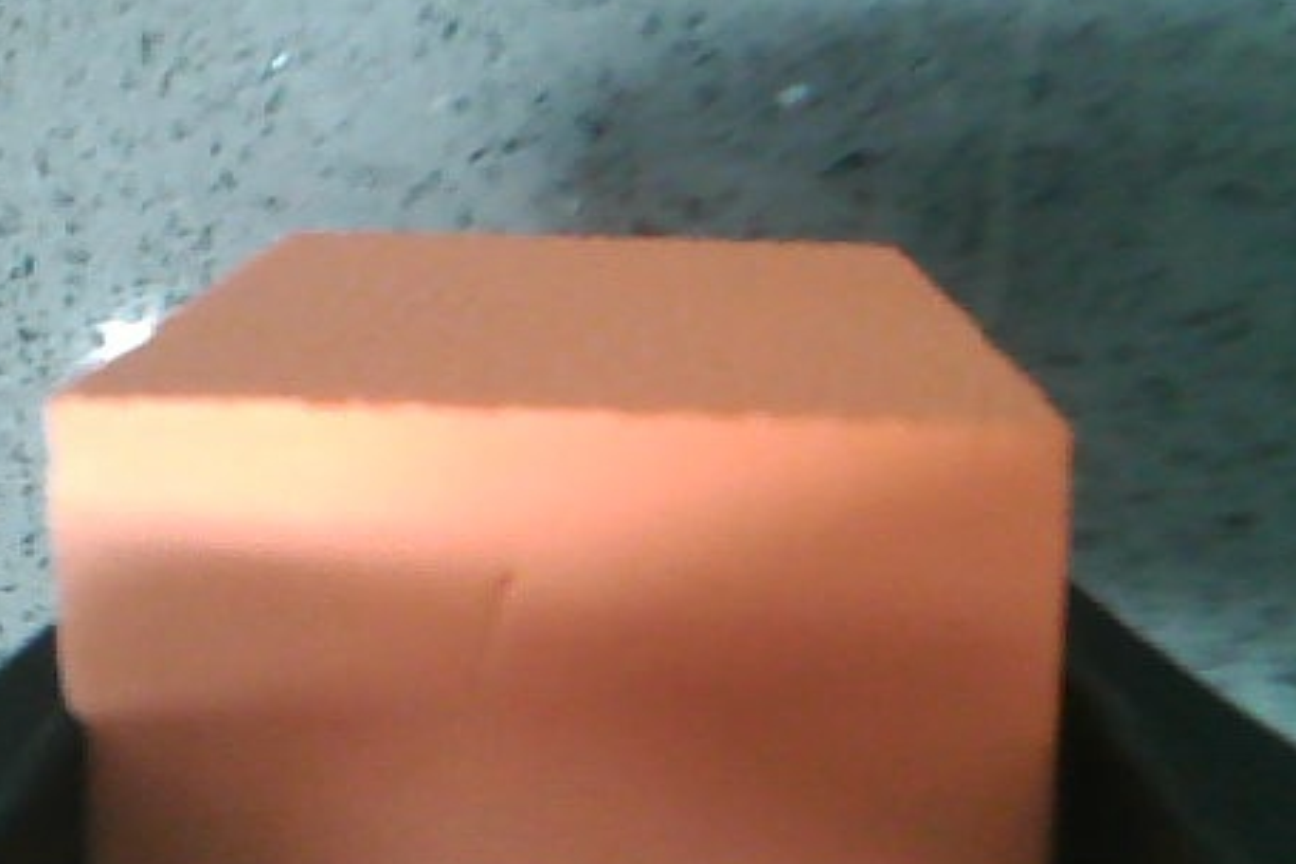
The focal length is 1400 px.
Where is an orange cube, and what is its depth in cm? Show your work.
Position in the image: (547, 589)
Edges: (61, 588), (1064, 588)
Size in pixels = 1064 - 61 = 1003 px
True size ≈ 5.7 cm
Depth = focal length × true size / size in pixels = 1400 × 5.7 / 1003 = 8.0 cm
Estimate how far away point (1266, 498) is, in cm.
16.8
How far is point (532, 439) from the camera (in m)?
0.08
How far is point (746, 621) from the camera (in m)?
0.08
